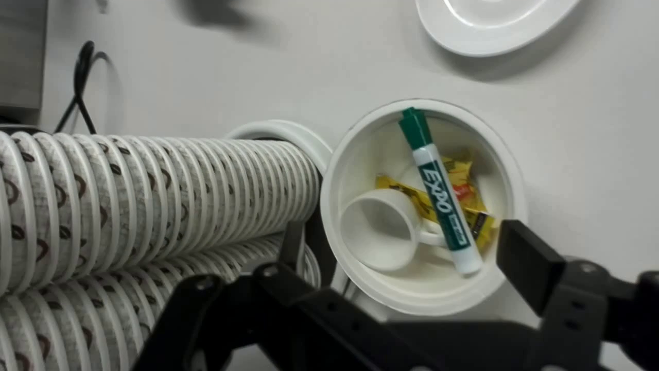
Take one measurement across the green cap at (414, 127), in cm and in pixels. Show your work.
Physical size ≈ 2.9 cm
Edge pixels: (407, 108), (422, 146)
Apparent size = √((422 - 407)² + (146 - 108)²) = 41 px
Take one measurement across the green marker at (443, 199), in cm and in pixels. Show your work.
Physical size ≈ 11.9 cm
Edge pixels: (407, 109), (472, 272)
Apparent size = √((472 - 407)² + (272 - 109)²) = 175 px
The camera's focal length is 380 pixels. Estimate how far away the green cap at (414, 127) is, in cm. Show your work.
Distance from the camera = focal length · physical size / apparent size = 380 · 2.9 / 41 = 26.9 cm
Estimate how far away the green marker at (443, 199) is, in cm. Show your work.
Distance from the camera = focal length · physical size / apparent size = 380 · 11.9 / 175 = 25.8 cm
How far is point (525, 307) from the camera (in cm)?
28.2
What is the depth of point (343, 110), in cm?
36.4
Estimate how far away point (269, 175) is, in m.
0.304
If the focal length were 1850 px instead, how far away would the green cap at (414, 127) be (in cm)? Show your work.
Distance from the camera = focal length · physical size / apparent size = 1850 · 2.9 / 41 = 130.9 cm
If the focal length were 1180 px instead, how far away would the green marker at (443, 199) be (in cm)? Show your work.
Distance from the camera = focal length · physical size / apparent size = 1180 · 11.9 / 175 = 80.2 cm
